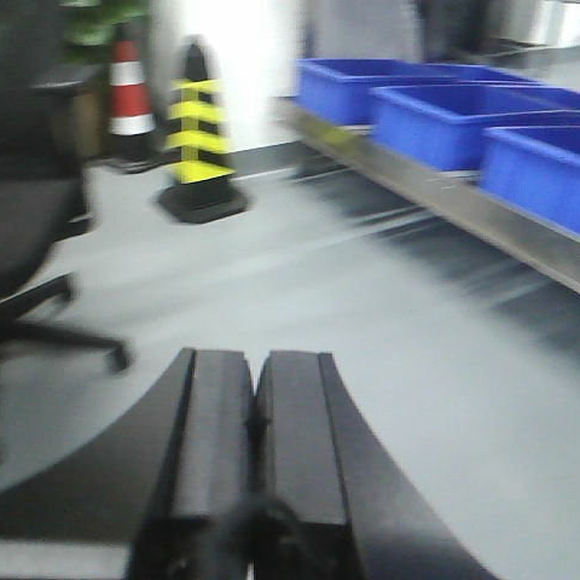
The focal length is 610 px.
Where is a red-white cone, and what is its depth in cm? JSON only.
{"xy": [132, 123], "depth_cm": 244.1}
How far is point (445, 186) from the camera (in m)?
1.549
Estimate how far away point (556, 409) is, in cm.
136.2
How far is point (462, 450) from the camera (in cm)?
125.8
